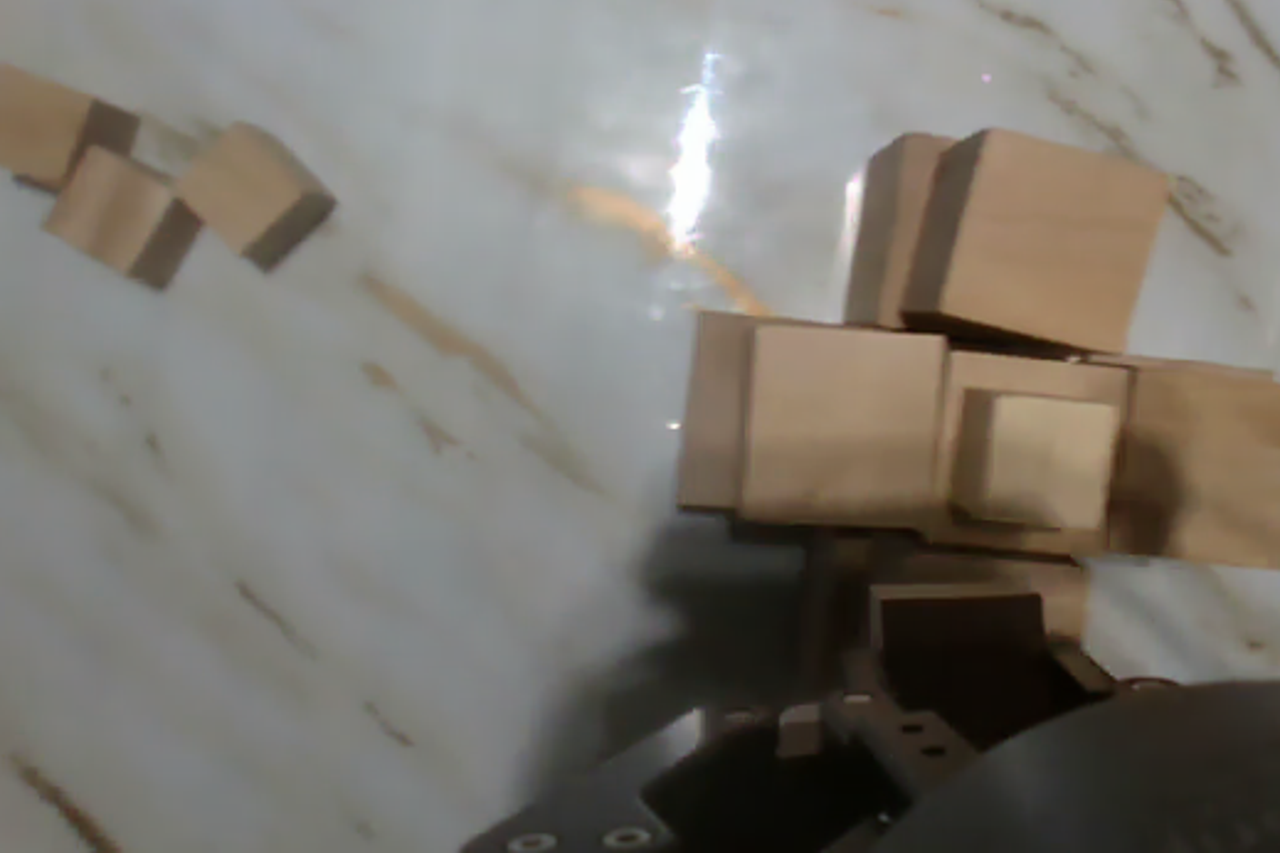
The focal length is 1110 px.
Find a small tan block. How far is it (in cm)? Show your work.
Position in the image: (45, 122)
Endpoints: (34, 183), (69, 90)
Apparent size = sqrt((69 - 34)^2 + (183 - 90)^2) = 99 px
True size: about 3.0 cm
Depth = focal length * true size / apparent size = 1110 * 3.0 / 99 = 33.6 cm
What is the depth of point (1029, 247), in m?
0.281
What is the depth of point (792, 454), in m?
0.280
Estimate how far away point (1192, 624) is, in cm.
40.9
